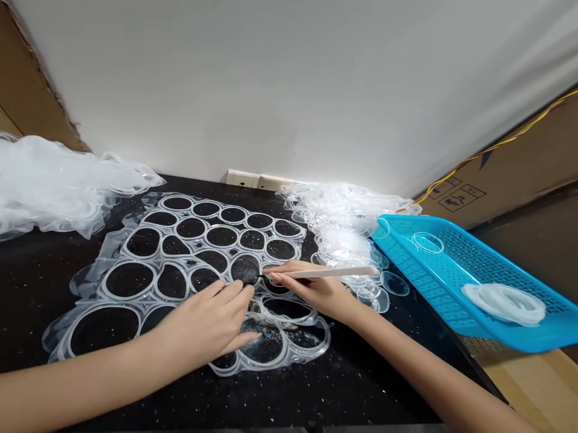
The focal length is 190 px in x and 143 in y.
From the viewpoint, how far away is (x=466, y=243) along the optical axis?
0.462 meters

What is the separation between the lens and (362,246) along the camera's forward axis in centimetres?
39.2

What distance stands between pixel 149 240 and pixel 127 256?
0.047 m

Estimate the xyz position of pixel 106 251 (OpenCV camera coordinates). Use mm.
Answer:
(-264, 68, 231)

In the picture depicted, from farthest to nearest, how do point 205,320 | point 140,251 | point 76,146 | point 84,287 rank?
1. point 76,146
2. point 140,251
3. point 84,287
4. point 205,320

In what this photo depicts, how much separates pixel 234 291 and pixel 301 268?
0.291 feet

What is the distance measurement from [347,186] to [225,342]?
47.6 cm

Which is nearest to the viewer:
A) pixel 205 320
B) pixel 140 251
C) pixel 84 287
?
pixel 205 320

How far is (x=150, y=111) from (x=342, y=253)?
53.8 cm

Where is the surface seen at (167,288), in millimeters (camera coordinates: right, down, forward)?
(-162, 128, 225)

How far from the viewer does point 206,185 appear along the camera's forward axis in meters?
0.439

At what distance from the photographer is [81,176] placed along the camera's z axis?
25.7 cm

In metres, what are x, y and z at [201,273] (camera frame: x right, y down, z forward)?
(-0.129, 0.112, 0.259)

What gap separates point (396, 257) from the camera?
1.291 ft

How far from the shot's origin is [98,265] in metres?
0.214

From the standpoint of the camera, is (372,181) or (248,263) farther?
(372,181)

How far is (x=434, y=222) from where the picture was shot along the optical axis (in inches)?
19.46

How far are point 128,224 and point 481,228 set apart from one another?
2.268 ft

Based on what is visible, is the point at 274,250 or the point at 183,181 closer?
the point at 274,250

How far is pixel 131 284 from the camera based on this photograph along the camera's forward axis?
209 mm

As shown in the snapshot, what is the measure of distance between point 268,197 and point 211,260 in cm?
26.2

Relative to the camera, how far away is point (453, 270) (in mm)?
440

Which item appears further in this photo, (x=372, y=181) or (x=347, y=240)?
(x=372, y=181)
